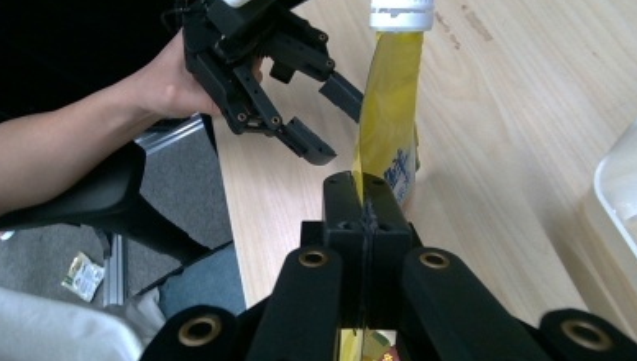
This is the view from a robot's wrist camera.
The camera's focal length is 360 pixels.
Tell me the distance between pixel (229, 115) and pixel (105, 107). [cm] Digits only. 16.9
Tell me the distance between pixel (100, 233) and pixel (363, 261). [cm] Digits only. 142.9
Tell me the distance between pixel (609, 174) and pixel (20, 250). [cm] Digits only. 186.6
Camera distance of pixel (20, 250) (cm)? Digits only. 143.4
